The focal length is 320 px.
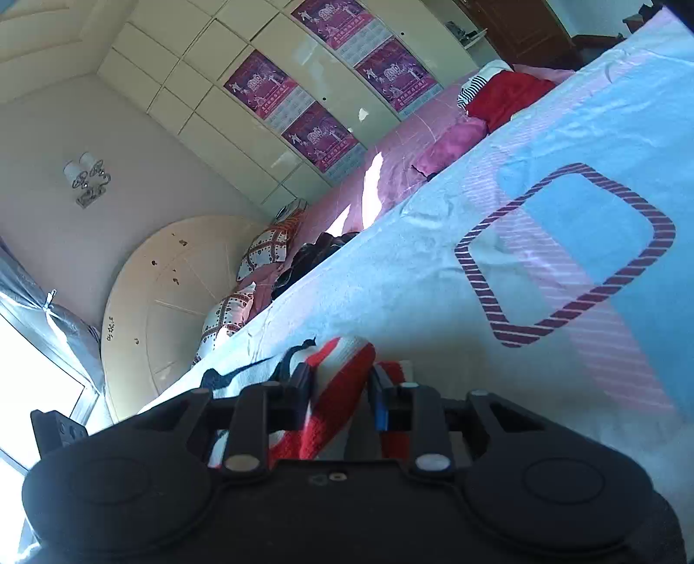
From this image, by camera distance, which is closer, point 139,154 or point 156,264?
point 156,264

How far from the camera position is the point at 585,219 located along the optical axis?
0.448ft

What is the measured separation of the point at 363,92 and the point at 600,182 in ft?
7.658

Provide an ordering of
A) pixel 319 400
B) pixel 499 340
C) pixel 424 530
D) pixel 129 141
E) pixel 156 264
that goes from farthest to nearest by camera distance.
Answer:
pixel 129 141
pixel 156 264
pixel 499 340
pixel 319 400
pixel 424 530

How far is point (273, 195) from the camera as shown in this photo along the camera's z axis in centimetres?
260.7

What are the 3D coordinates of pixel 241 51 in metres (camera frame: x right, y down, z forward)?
(-0.738, -1.804, 1.805)

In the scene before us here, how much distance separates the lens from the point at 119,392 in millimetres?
1098

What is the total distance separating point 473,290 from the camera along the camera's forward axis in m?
0.182

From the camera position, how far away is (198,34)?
1678mm

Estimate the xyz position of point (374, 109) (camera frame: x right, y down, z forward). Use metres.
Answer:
(0.240, -1.368, 2.082)

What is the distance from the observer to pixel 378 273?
0.276m

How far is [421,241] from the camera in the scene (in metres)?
0.254

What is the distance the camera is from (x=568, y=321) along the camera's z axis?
0.120 metres

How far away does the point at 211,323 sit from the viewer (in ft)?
4.462

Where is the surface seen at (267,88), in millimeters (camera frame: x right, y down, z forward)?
(-550, -1548, 2011)

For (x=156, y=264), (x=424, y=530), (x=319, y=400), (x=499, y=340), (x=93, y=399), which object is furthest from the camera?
(x=156, y=264)

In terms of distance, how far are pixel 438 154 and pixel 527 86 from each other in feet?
1.307

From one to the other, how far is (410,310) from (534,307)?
9.0cm

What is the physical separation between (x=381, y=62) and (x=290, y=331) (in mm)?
2282

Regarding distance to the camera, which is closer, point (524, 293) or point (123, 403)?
point (524, 293)

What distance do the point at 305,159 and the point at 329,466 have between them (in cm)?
259.1

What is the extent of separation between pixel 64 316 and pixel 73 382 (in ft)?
0.992

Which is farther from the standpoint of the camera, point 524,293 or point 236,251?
point 236,251
